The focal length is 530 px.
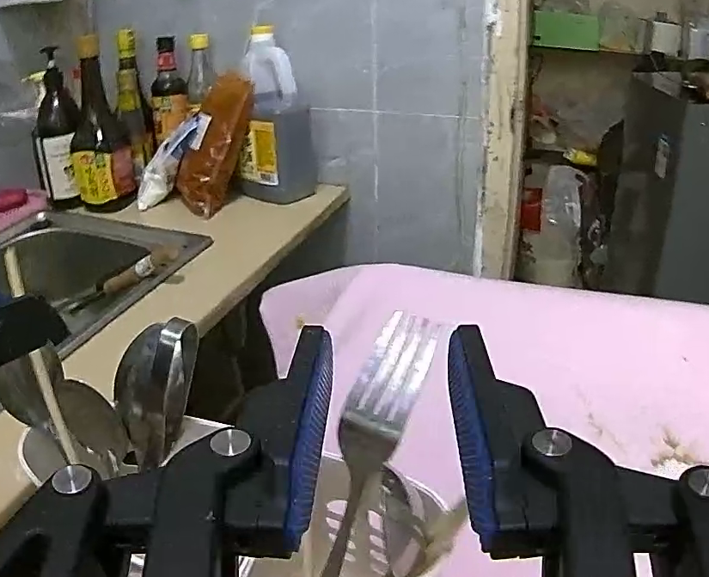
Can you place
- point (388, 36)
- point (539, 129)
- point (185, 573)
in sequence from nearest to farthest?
1. point (185, 573)
2. point (388, 36)
3. point (539, 129)

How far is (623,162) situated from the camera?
138.7 centimetres

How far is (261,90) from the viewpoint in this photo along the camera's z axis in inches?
27.41

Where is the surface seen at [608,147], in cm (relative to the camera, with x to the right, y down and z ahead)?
(83.1, -44.0, 153.6)

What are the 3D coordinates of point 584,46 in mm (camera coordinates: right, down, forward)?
(795, -812, 1554)

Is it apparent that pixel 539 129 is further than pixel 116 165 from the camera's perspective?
Yes

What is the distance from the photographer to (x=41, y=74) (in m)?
0.73

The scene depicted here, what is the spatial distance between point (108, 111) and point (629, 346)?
2.467 feet

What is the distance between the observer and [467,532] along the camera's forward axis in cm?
30.1

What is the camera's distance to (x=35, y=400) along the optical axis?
0.20 meters

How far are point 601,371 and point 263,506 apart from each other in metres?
0.40

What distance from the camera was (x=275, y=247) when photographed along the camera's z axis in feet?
2.11

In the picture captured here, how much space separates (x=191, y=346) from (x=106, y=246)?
0.53m

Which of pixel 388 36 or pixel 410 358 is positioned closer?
pixel 410 358

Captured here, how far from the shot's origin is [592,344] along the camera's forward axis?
433 mm

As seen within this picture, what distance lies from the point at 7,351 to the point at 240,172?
0.65 metres

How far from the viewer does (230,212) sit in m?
0.73

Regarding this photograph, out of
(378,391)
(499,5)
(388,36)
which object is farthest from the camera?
(388,36)

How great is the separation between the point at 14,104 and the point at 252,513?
0.93m

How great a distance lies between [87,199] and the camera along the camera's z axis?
740 millimetres

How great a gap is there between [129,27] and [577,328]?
87.6 centimetres

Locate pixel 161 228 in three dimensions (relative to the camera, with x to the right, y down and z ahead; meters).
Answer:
(-0.268, -0.077, 0.698)

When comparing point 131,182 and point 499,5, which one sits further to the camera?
point 131,182
